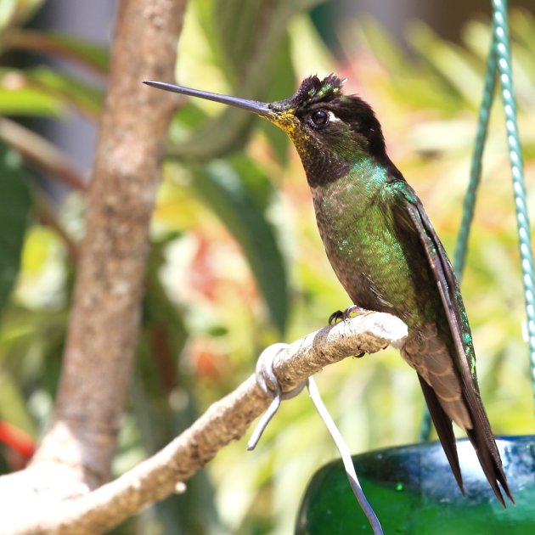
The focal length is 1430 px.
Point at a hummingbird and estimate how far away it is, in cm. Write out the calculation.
Location: (385, 250)
Endpoints: (296, 91), (510, 498)
Size in pixels = √((510 − 296)² + (498 − 91)²) = 460 px
Real size ≈ 11.3 cm
Distance = focal length × real size ÷ size in pixels = 1430 × 11.3 ÷ 460 = 35.1 cm
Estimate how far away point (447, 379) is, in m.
0.337
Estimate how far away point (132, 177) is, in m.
0.402
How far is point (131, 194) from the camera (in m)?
0.403
